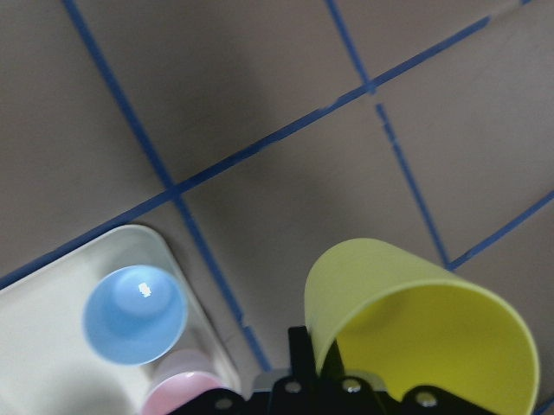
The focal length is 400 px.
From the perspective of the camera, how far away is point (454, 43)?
0.500 meters

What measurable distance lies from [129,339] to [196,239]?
116 mm

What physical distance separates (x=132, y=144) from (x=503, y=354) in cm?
37.1

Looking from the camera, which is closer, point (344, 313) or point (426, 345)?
point (344, 313)

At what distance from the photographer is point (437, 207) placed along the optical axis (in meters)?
0.505

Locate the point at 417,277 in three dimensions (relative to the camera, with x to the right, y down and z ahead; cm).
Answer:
(4.8, 2.5, 13.9)

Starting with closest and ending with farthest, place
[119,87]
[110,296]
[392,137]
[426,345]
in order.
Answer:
[426,345], [110,296], [119,87], [392,137]

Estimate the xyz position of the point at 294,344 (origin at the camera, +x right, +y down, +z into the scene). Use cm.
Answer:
(0.5, 4.9, 14.3)

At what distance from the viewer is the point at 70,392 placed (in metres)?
0.371

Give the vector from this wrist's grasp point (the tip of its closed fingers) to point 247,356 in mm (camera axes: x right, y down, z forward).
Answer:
(-50, 109, 286)

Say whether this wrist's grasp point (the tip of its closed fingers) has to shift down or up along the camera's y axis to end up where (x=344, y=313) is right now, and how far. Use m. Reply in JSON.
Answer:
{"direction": "up", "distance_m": 0.023}

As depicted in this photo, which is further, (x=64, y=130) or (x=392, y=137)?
(x=392, y=137)

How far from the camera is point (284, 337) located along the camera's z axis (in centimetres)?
45.0

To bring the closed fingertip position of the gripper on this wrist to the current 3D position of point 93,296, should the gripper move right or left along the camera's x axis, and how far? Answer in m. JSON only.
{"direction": "left", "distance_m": 0.179}

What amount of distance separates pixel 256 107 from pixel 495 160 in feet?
1.051

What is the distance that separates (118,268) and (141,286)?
0.116 feet

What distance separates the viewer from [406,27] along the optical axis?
487 millimetres

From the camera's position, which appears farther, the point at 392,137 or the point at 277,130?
the point at 392,137

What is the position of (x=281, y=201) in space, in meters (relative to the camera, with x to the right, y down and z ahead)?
(0.001, -0.006, 0.458)

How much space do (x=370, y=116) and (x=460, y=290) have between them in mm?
354

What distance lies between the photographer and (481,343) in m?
0.170

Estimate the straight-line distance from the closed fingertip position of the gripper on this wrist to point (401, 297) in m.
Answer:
0.067

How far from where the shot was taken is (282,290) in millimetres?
454

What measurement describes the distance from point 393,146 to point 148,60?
0.973ft

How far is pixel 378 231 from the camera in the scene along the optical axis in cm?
49.9

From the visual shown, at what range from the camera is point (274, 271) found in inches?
17.80

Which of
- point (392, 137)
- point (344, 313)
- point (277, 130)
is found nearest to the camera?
point (344, 313)
